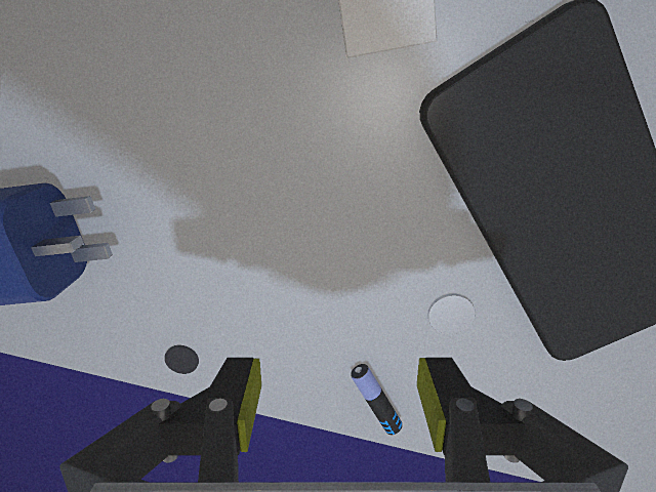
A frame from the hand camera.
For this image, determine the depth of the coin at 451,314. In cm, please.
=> I'd estimate 20.4 cm.
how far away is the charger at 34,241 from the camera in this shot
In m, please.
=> 0.167 m from the camera.
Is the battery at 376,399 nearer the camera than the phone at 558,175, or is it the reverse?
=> That's the phone.
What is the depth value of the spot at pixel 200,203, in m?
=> 0.188 m, roughly.
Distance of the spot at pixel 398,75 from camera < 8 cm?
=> No
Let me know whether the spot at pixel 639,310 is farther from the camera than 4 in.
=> Yes
